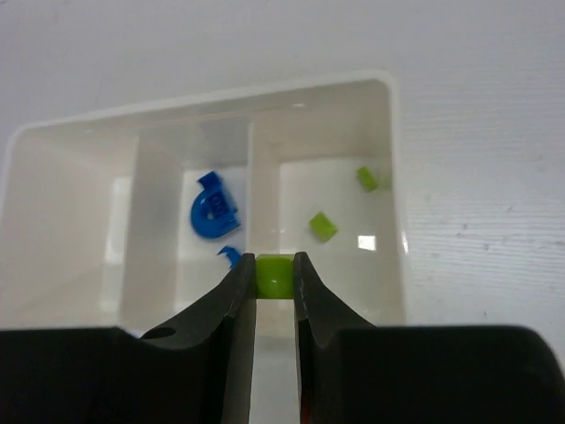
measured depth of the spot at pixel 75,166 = 30.2 cm.
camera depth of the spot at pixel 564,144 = 24.3 cm.
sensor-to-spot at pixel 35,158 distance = 27.1 cm.
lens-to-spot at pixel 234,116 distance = 23.1 cm.
